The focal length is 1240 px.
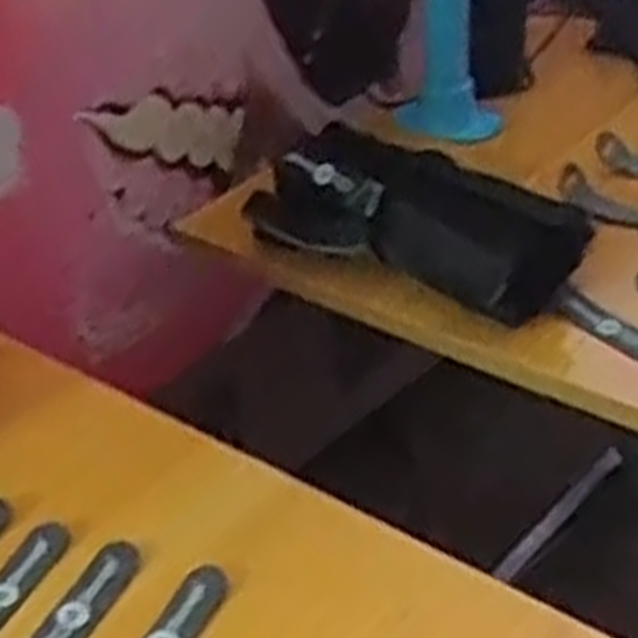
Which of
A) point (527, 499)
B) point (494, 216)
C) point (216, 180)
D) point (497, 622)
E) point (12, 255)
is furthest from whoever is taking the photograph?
point (527, 499)

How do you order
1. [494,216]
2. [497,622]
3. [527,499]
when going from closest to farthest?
[497,622] → [494,216] → [527,499]

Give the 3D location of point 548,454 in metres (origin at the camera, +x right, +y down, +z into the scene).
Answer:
(0.239, 0.141, 1.286)

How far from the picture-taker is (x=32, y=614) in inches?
19.81

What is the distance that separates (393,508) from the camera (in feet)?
4.664

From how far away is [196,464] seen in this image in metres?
0.577

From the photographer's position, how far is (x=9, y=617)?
1.655 ft

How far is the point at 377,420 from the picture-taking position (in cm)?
139.2

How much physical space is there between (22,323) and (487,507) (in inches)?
27.75

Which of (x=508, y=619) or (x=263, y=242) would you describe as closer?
(x=508, y=619)

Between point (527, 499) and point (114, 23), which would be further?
point (527, 499)

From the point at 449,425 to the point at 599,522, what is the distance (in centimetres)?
29.1

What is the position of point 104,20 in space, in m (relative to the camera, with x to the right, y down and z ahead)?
(-0.149, -0.206, 0.879)

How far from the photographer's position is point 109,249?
0.871 metres

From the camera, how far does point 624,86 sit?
0.983 m

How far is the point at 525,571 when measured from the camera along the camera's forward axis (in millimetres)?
1149

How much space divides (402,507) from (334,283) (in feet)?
2.242

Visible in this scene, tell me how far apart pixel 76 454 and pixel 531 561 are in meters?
0.660

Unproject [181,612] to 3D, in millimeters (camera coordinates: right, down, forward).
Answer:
(-56, 119, 498)

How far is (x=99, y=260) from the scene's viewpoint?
2.850 feet

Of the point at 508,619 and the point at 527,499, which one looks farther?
the point at 527,499

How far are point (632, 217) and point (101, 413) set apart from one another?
388mm

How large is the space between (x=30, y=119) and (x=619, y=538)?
613mm
